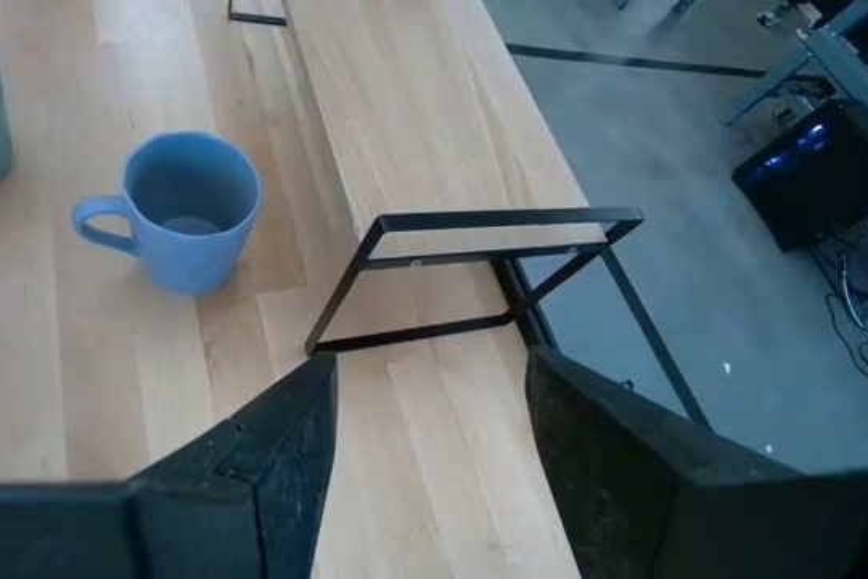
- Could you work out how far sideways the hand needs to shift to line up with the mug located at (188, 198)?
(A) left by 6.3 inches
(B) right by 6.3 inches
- A
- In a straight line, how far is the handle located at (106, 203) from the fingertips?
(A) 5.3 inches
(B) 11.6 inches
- B
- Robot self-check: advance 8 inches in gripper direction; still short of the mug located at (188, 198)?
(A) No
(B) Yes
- B
